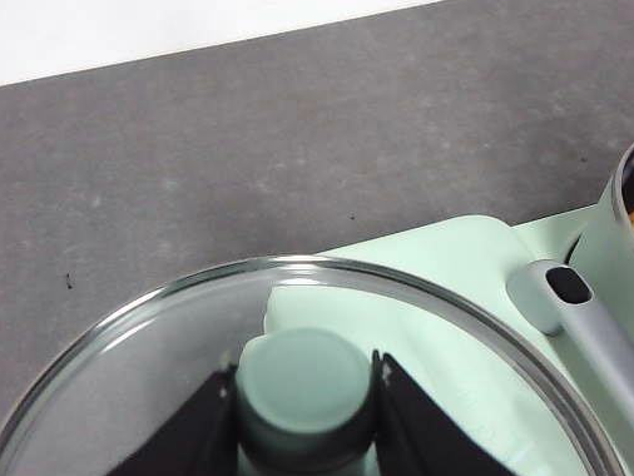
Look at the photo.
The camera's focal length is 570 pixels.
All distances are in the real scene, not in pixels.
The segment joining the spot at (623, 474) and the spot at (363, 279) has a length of 8.9 cm.
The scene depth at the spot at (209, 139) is 54.3 cm.
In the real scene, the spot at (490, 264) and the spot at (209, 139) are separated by 30.8 cm, point to point.
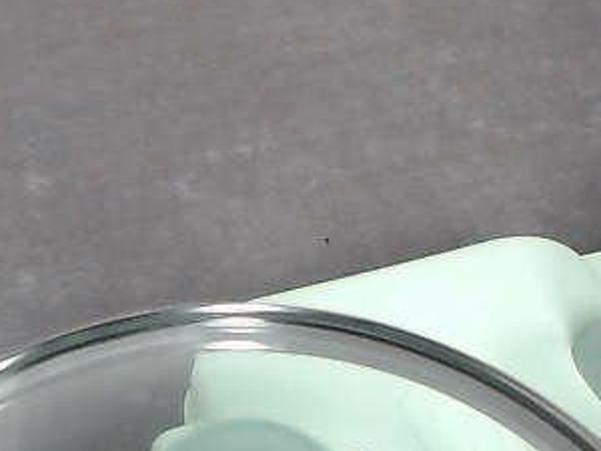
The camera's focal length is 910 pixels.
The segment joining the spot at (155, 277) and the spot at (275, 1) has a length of 24.6 cm.
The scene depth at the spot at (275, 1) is 62.3 cm.
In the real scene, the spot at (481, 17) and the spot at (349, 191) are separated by 18.5 cm, point to point.
